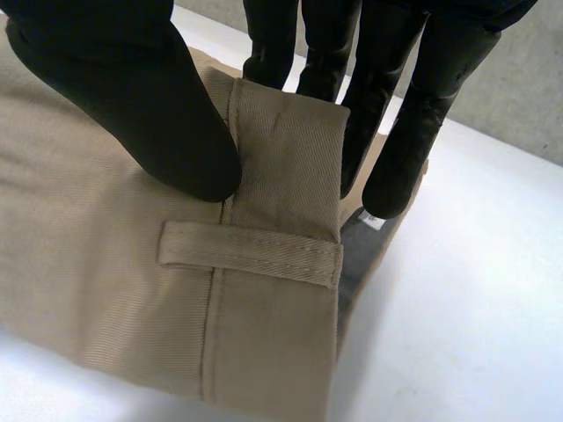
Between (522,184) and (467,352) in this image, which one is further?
(522,184)

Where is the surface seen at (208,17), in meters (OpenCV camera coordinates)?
(-0.155, -0.420, 0.757)

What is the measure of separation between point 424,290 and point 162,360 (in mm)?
161

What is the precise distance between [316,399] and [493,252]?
0.222 meters

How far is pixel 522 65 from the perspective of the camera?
0.520 meters

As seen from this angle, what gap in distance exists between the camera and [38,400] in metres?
0.117

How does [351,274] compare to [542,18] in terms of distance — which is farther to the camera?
[542,18]

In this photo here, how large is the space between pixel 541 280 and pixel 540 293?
19mm

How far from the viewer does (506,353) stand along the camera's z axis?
18.6 cm

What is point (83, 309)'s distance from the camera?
120 mm

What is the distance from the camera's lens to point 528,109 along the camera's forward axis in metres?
0.537

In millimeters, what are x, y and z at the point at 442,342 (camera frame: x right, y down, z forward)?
(86, 71, 181)

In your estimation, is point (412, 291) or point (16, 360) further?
point (412, 291)

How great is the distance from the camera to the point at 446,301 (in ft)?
0.676

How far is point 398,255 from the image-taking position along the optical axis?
23.2cm

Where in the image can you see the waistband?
[290, 149]

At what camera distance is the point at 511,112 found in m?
0.550

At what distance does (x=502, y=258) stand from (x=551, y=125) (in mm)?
405
